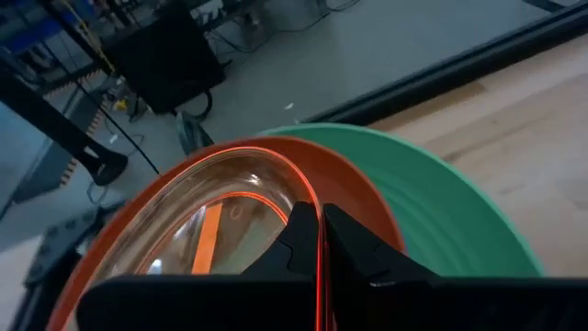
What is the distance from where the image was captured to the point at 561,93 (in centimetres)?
21.7

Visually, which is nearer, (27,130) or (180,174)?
(180,174)

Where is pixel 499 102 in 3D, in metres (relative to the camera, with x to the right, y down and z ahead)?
(0.159, -0.051, 0.230)

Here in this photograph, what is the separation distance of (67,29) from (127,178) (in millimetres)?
1581

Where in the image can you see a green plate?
(441,202)

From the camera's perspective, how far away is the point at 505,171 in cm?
19.3

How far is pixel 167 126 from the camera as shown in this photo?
2076 millimetres

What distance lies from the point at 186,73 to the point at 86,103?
1529 millimetres

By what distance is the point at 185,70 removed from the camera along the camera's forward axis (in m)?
2.027

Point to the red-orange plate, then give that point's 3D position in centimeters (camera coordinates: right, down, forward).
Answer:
(354, 188), at (3.0, 1.0, 15.4)

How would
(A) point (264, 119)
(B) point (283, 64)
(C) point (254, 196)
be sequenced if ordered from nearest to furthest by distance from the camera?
1. (C) point (254, 196)
2. (A) point (264, 119)
3. (B) point (283, 64)

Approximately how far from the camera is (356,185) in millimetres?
154

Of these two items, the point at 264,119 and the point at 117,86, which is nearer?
the point at 264,119

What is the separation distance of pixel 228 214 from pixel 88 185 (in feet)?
7.316

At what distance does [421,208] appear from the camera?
15.2 centimetres

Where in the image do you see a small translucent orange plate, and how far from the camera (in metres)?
(210, 221), 0.158 metres

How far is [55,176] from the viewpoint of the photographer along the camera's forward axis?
215.5 centimetres

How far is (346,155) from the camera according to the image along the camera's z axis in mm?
184

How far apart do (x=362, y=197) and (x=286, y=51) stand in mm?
2248

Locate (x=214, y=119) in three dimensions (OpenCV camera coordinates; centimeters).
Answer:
(-53.3, -32.2, 194.1)
